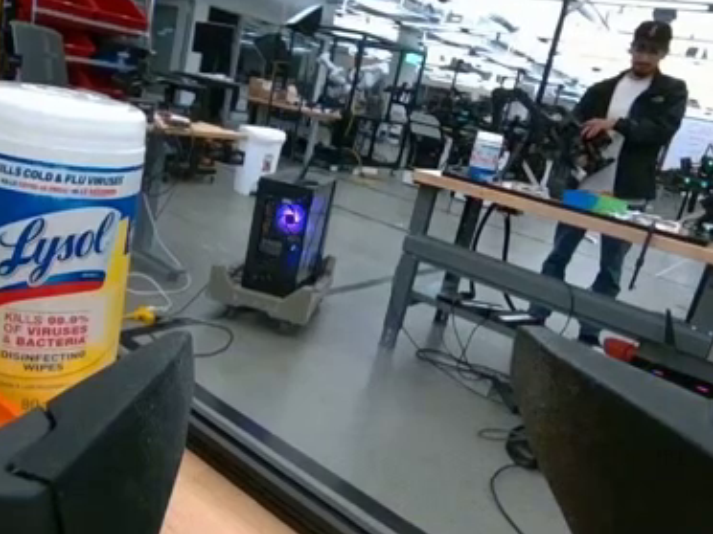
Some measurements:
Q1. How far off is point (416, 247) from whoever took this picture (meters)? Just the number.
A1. 2.60

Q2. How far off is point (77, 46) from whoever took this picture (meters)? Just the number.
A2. 3.69

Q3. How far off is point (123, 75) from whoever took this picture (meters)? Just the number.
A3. 3.71

